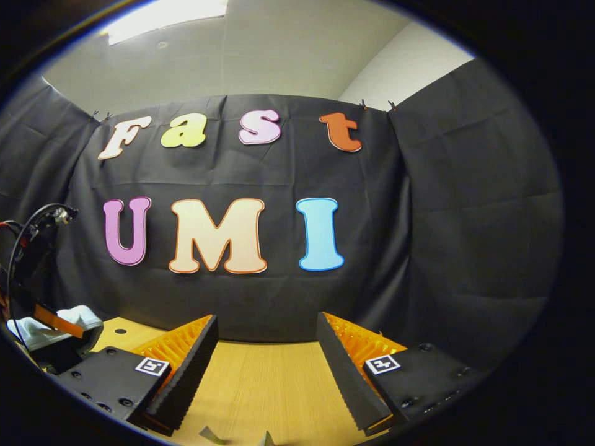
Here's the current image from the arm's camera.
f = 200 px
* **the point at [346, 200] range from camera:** 32in
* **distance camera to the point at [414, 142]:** 33in
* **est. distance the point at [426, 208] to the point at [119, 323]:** 59in
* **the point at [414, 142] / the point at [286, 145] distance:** 27in
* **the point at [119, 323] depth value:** 19in
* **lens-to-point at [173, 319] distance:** 23in
